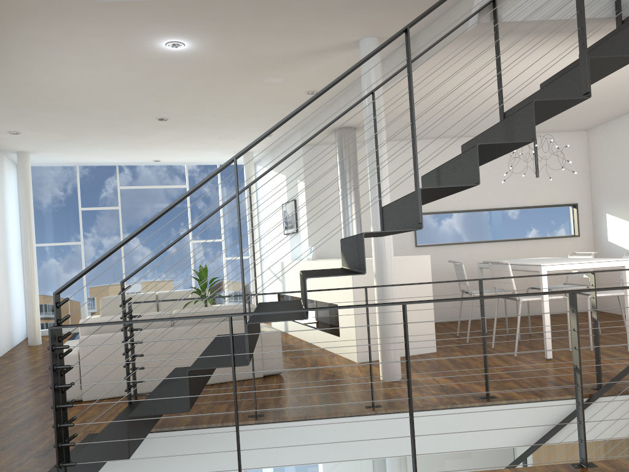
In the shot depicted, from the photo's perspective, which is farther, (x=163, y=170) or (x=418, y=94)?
(x=163, y=170)

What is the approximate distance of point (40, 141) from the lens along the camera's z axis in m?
6.28

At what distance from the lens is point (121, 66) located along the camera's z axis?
4.05 meters

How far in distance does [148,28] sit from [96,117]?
89.7 inches

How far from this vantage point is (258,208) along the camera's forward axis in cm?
866

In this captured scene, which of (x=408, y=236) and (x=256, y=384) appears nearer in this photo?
(x=256, y=384)

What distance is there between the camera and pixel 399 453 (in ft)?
10.2

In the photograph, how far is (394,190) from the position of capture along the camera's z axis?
6.51 metres

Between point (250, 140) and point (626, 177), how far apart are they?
4376 millimetres

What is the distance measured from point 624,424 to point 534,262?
170 centimetres

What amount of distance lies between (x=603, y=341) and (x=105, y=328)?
161 inches

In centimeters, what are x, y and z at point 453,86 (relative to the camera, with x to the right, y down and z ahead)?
(113, -133, 442)

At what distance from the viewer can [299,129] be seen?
6.52 metres

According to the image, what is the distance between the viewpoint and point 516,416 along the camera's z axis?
316 cm

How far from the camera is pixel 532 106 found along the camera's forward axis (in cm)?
225

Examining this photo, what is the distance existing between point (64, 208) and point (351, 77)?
5.13m

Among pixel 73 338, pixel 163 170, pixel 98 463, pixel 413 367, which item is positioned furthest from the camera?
pixel 163 170

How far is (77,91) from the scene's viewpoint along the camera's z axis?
180 inches

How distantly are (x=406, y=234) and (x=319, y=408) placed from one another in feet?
11.9

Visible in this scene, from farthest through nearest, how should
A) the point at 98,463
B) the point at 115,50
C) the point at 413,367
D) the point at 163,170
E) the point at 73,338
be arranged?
the point at 163,170, the point at 73,338, the point at 413,367, the point at 115,50, the point at 98,463

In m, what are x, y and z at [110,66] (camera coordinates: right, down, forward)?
(-1.51, -1.37, 4.04)

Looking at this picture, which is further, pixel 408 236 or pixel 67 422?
pixel 408 236

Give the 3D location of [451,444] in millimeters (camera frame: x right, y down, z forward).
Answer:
(787, 1116, 3138)
